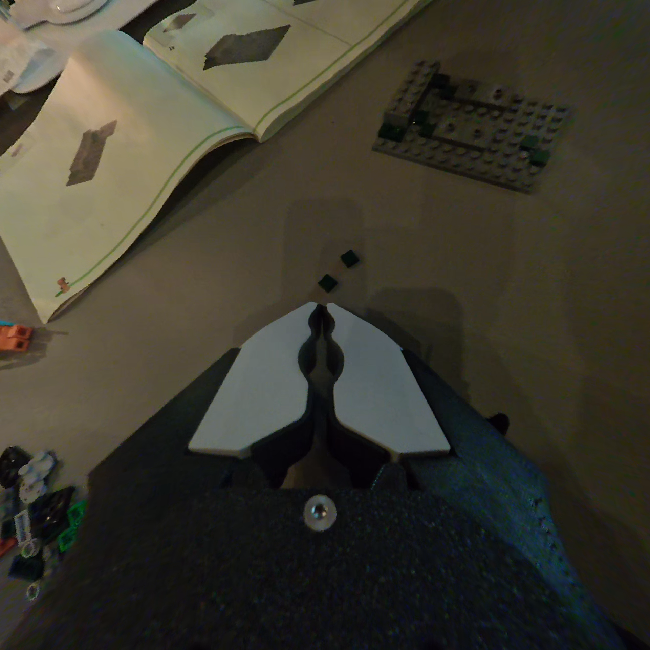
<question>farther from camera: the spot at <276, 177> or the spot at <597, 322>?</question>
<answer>Of the spot at <276, 177> and the spot at <597, 322>, the more remote from the camera is the spot at <276, 177>.</answer>
